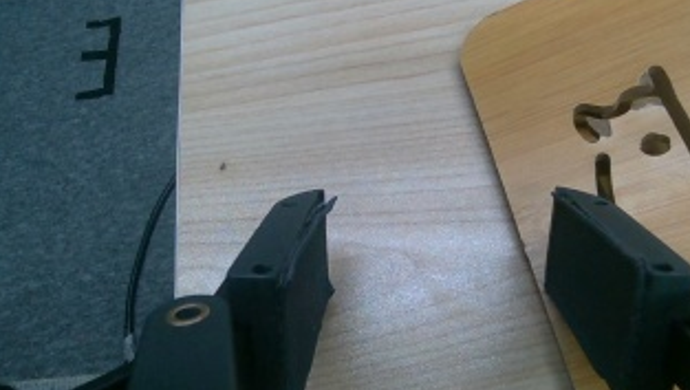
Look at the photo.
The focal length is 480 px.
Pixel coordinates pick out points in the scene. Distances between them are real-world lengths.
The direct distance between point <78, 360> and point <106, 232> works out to 20 cm.
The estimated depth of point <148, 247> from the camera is 82 cm.
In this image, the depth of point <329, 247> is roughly 12 cm.
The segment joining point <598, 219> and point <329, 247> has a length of 6 cm.
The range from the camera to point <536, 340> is 10 cm.
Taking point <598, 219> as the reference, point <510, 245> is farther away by 4 cm.
